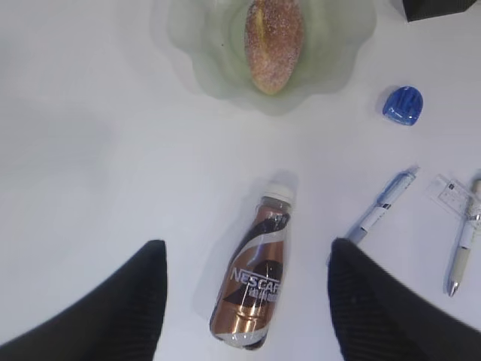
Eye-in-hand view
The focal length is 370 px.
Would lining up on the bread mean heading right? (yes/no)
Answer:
yes
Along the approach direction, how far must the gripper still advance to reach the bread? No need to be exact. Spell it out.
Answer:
thirty centimetres
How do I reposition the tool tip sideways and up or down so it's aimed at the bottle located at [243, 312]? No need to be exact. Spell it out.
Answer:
left by zero centimetres, down by eighteen centimetres
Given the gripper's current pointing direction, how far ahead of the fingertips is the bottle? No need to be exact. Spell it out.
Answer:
eighteen centimetres
